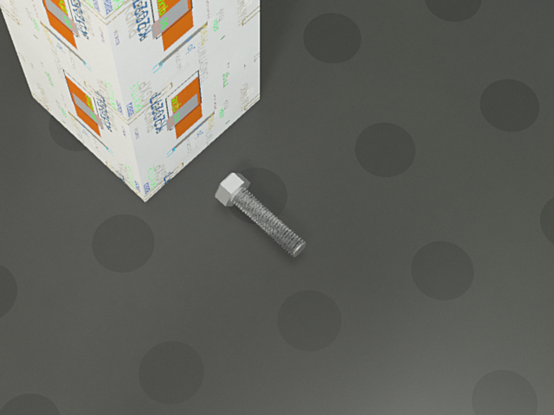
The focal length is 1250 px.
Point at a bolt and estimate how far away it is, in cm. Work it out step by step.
Pixel: (258, 213)
Opposite edges: (222, 180), (301, 251)
Apparent span = sqrt((301 - 222)**2 + (251 - 180)**2) = 106 px
Actual span ~ 4.2 cm
Distance = focal length * actual span / apparent span = 1250 * 4.2 / 106 = 49.5 cm
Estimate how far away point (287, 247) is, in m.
0.49
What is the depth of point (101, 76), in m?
0.42
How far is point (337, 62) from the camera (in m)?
0.53
